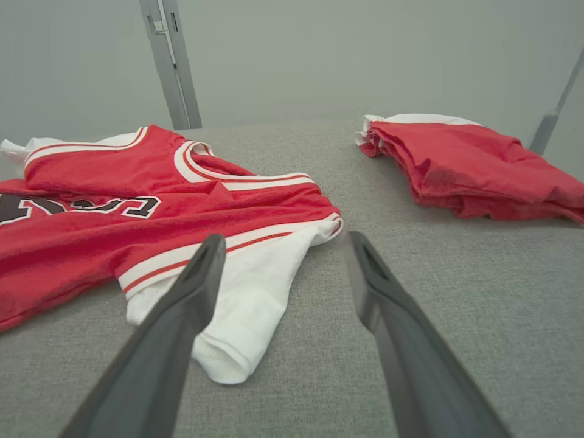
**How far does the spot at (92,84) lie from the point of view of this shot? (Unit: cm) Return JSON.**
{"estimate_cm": 67.6}

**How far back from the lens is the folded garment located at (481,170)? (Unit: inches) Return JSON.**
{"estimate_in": 9.5}

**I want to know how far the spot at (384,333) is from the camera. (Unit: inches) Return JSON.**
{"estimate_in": 3.0}

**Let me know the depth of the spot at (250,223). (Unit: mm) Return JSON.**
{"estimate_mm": 228}

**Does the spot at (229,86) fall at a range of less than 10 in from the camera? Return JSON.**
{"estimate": false}

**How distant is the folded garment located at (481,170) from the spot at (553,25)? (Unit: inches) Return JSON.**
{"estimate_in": 30.6}

